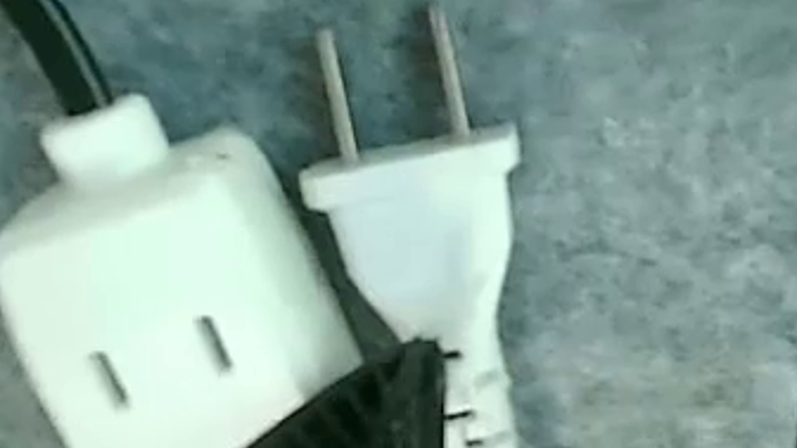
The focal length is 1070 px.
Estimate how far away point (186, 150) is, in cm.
11.6
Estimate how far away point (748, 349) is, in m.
0.134
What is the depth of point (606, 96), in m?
0.123
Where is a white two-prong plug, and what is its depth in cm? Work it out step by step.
Pixel: (418, 212)
Edges: (337, 240), (510, 242)
Size in the image = √((510 − 337)² + (242 − 240)²) = 173 px
Real size ≈ 1.9 cm
Distance from the camera = focal length × real size / size in the image = 1070 × 1.9 / 173 = 11.8 cm
